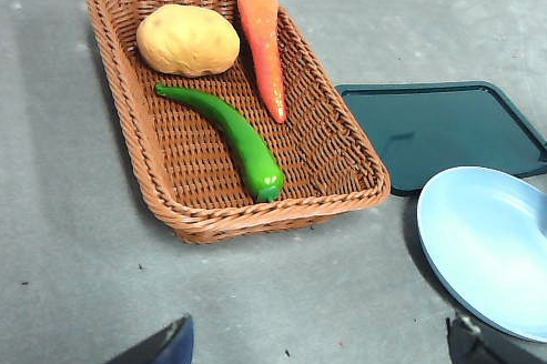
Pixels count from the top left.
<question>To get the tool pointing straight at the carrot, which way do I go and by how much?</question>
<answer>Left by 5.8 cm, then up by 7.3 cm.</answer>
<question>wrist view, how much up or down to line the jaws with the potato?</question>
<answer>Up by 7.3 cm.</answer>
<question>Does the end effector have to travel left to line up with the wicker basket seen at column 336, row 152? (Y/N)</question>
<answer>N.</answer>
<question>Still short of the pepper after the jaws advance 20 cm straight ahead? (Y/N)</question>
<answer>Y.</answer>
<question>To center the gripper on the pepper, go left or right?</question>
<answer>Left.</answer>
